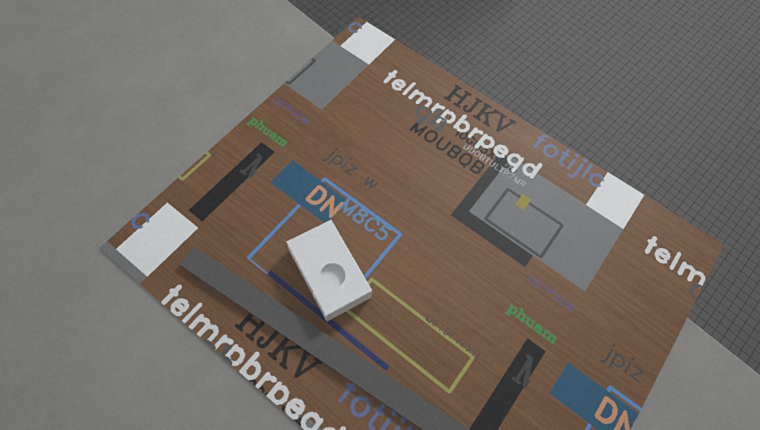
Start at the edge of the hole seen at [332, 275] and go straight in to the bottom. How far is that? approx. 5mm
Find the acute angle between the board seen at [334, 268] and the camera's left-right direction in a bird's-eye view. approx. 60°
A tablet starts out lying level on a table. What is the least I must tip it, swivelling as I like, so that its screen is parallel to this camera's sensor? approx. 25°
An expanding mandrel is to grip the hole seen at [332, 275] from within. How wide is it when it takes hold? approx. 20mm
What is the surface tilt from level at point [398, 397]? approx. 0°
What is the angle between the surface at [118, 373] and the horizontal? approx. 0°
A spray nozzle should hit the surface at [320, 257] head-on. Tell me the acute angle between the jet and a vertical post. approx. 0°
